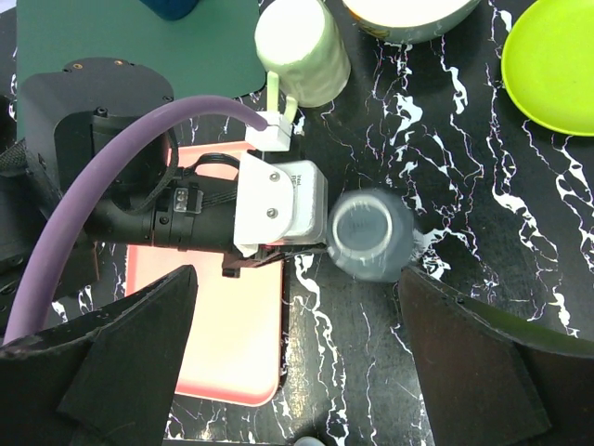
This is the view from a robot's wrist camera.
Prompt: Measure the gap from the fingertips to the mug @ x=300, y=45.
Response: roughly 27.2 centimeters

